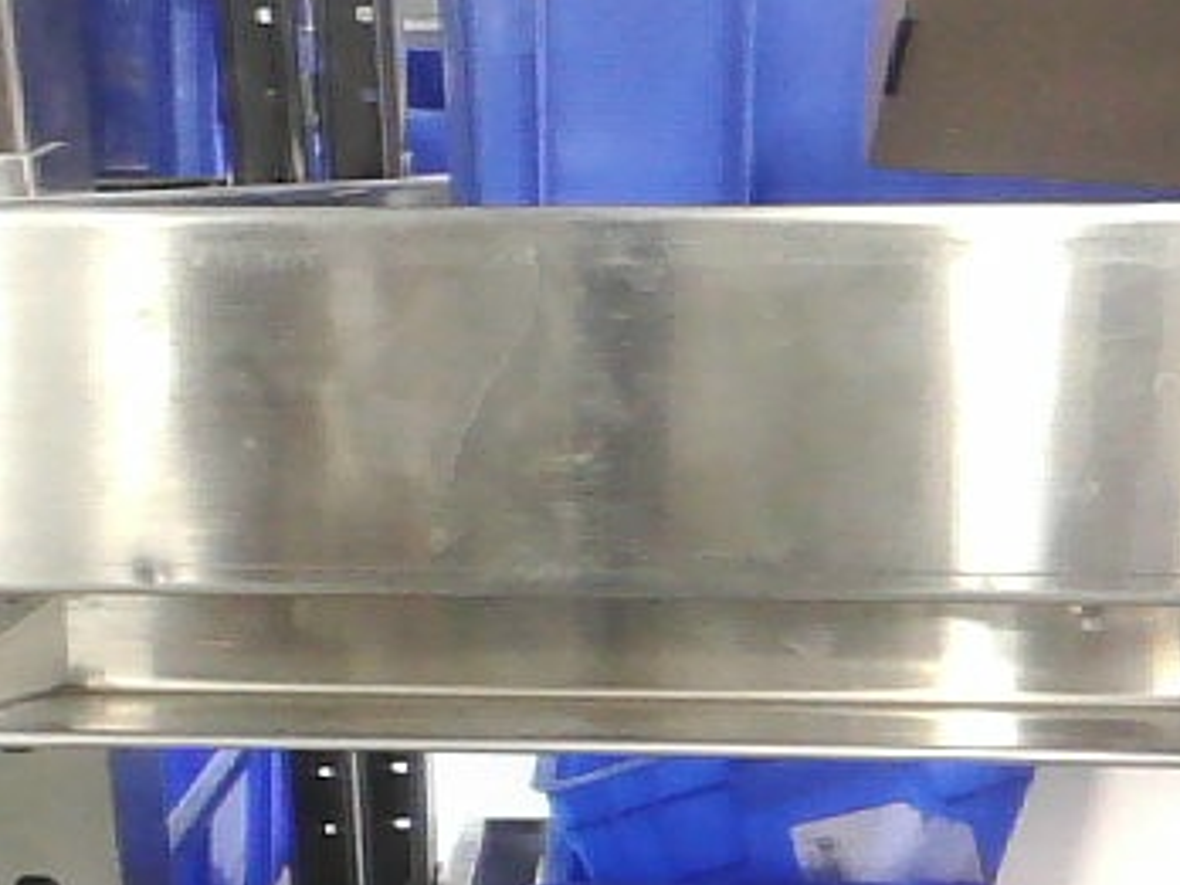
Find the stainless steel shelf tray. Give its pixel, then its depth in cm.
(1059, 483), 29.3 cm
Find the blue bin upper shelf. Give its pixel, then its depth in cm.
(642, 18), 53.4 cm
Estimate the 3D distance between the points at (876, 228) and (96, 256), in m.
0.136
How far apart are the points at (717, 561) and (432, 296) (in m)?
0.069
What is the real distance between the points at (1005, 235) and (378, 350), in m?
0.110
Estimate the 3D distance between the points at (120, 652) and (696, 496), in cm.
12.6
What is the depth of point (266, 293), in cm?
29.4
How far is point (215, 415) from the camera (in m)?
0.299
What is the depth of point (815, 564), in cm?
29.9
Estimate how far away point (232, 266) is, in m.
0.293
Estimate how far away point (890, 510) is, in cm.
29.5
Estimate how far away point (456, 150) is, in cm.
57.2
